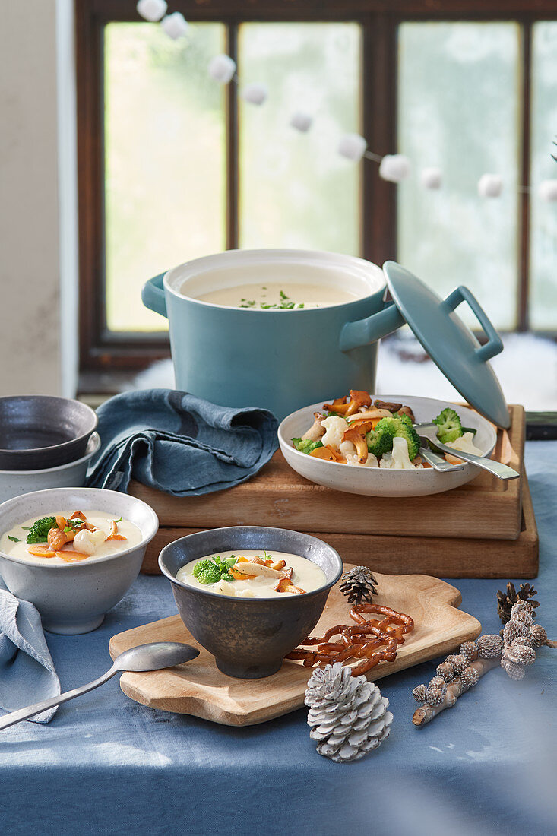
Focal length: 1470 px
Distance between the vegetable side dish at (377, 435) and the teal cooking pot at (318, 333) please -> 0.17 m
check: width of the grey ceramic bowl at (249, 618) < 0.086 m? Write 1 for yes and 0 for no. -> 0
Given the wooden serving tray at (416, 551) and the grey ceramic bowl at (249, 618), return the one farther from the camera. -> The wooden serving tray
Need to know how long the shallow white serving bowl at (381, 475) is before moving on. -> 0.20 m
